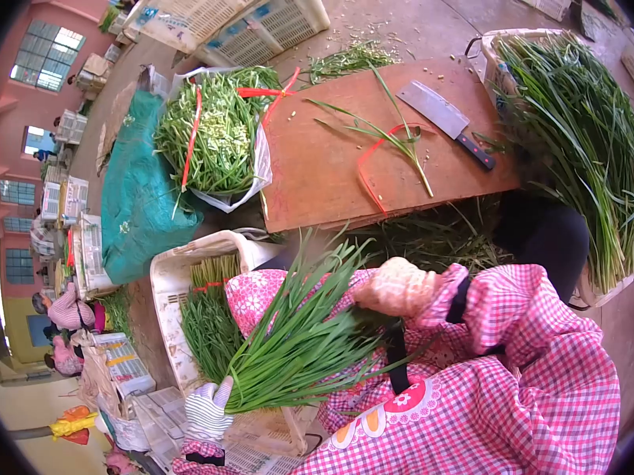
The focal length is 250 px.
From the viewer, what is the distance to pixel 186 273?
0.833 meters

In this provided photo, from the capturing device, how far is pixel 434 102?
0.438m

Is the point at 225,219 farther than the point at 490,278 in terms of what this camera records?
Yes

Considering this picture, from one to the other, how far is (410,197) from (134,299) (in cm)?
206.4

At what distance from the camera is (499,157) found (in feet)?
1.277

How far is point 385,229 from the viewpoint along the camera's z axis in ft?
2.265

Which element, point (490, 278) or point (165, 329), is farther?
point (165, 329)

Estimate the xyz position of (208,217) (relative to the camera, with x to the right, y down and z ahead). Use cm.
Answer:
(-45.1, -8.0, 94.6)

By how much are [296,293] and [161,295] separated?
0.611m

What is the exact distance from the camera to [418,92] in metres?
0.454

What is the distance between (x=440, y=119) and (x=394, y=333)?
454 millimetres

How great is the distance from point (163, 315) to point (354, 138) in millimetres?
813

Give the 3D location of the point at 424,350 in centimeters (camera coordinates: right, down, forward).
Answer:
(18.3, 19.4, 35.6)

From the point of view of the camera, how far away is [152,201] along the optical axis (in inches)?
25.63

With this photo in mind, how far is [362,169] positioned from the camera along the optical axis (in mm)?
504

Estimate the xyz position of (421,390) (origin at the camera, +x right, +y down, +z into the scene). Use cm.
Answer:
(12.6, 18.8, 23.4)

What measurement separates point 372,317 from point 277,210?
33.8cm

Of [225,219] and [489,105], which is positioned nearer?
[489,105]

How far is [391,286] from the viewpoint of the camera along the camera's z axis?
31.9 centimetres

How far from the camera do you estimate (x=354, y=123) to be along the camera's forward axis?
1.690ft

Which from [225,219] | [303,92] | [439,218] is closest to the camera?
[303,92]

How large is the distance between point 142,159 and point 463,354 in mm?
1059

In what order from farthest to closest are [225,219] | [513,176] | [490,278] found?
1. [225,219]
2. [513,176]
3. [490,278]
